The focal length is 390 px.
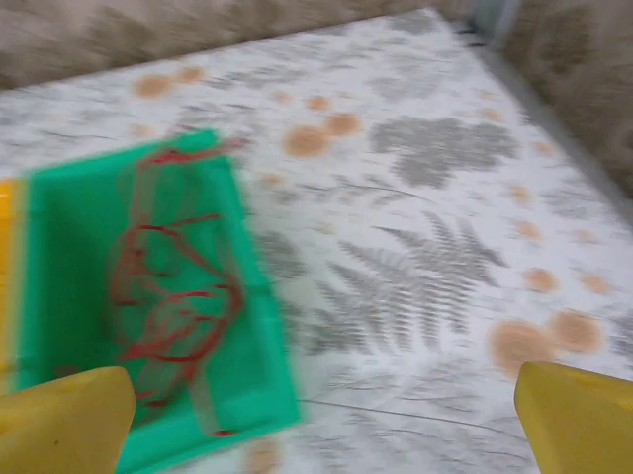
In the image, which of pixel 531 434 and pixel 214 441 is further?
pixel 214 441

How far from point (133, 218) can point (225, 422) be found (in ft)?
0.507

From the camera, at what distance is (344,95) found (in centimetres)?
38.4

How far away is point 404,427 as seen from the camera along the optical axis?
227 mm

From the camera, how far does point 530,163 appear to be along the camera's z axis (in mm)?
333

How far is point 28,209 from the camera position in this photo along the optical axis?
0.712 feet

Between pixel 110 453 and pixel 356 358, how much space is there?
0.590 feet

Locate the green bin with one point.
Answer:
(59, 247)

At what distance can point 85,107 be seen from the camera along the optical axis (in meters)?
0.380

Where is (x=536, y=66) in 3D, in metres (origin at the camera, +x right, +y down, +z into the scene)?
(0.249, -0.195, 0.437)

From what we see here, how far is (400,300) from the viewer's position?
269 millimetres

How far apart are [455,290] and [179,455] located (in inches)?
7.78

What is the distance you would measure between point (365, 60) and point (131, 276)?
0.317m

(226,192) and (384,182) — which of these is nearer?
(226,192)

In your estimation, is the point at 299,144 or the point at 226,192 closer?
the point at 226,192

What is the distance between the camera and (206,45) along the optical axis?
43.1 cm

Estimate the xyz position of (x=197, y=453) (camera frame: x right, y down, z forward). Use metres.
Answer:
(-0.061, 0.109, 0.192)

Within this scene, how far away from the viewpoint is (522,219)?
302 millimetres
